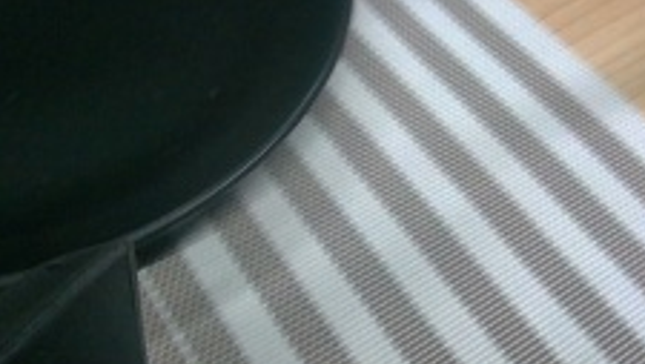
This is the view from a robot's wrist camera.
Prompt: Pixel (199, 173) is how far from pixel (583, 202)? Report lengths in centimetres. No need to be exact.
Response: 11 cm

Prompt: i need the depth for pixel (199, 173)
Report lengths in centimetres. No need to be exact.
Response: The camera is 16 cm from pixel (199, 173).

Prompt: please estimate depth for pixel (399, 38)
Report lengths in centimetres. No need to be exact.
Response: The depth is 23 cm.

Prompt: Of the two, pixel (225, 18) and pixel (250, 133), which one is farther back?
Response: Pixel (225, 18), I'd say.

Prompt: From the camera's point of view, is pixel (193, 250) or pixel (560, 73) farther away?
Response: That's pixel (560, 73).

